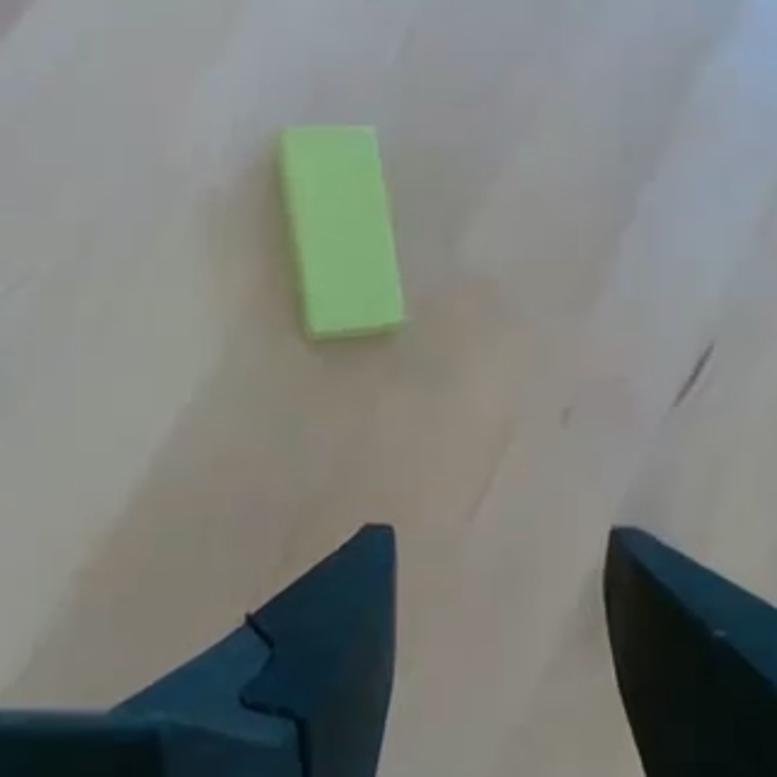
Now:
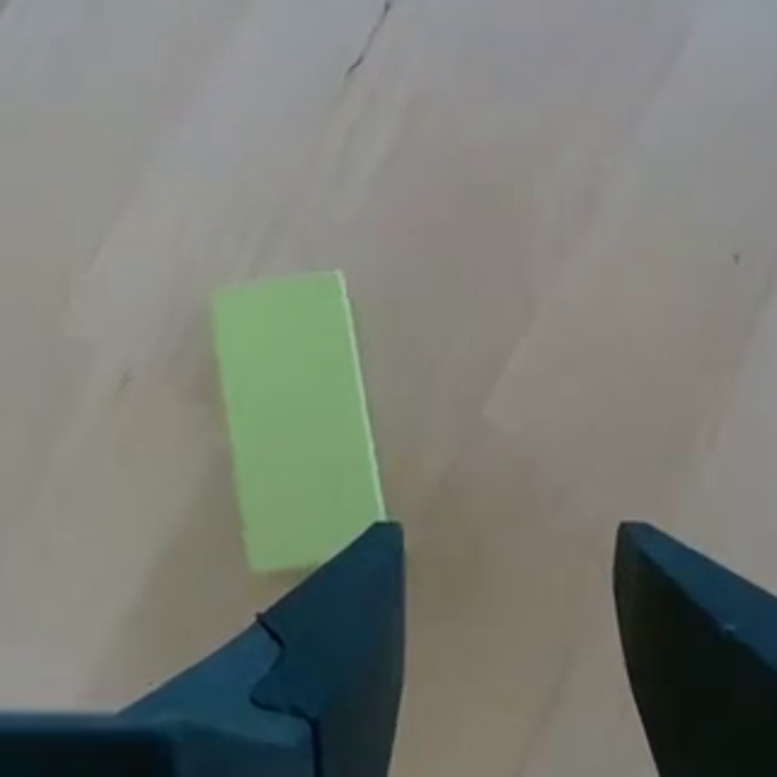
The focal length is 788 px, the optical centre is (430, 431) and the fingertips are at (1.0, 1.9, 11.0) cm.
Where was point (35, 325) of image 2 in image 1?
[139, 152]
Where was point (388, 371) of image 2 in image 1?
[402, 207]
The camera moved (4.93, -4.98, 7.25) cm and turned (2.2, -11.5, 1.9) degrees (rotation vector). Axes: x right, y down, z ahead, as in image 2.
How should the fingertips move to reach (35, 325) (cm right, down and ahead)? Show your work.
Same point in image 1: (139, 152)
Lens distortion: small
Without the rotation = (139, 152) rotated by (-2.2, 11.5, -1.9) degrees = (303, 206)
Disparity in x = 303 - 35 = 268 px
Pixels from centre = 303 - 430 = -127 px
Depth = (focal length * move right - pixels from centre * move ahead) / disparity = (788 * 4.93 - (-127) * 7.25) / 268 = (3884.84 - (-920.75)) / 268 = 4805.59 / 268 = 17.9 cm
Right of the camera = (x - centre x) * depth / focal length = (35 - 430) * 17.9 / 788 = -9.0 cm
Down from the camera = (y - centre y) * depth / focal length = (325 - 431) * 17.9 / 788 = -2.4 cm
From the fingertips = (right, down, depth) - fingertips = (-9.0, -2.4, 17.9) - (1.0, 1.9, 11.0) = (-10.0, -4.3, 6.9) cm
Between the fingers? no
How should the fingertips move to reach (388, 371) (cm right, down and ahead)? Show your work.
Same point in image 1: (402, 207)
Lens distortion: small
Without the rotation = (402, 207) rotated by (-2.2, 11.5, -1.9) degrees = (554, 235)
Disparity in x = 554 - 388 = 166 px
Pixels from centre = 554 - 430 = 124 px
Depth = (focal length * move right - pixels from centre * move ahead) / disparity = (788 * 4.93 - 124 * 7.25) / 166 = (3884.84 - 899) / 166 = 2985.84 / 166 = 18.0 cm
Right of the camera = (x - centre x) * depth / focal length = (388 - 430) * 18.0 / 788 = -1.0 cm
Down from the camera = (y - centre y) * depth / focal length = (371 - 431) * 18.0 / 788 = -1.4 cm
From the fingertips = (right, down, depth) - fingertips = (-1.0, -1.4, 18.0) - (1.0, 1.9, 11.0) = (-2.0, -3.3, 7.0) cm
Between the fingers? no
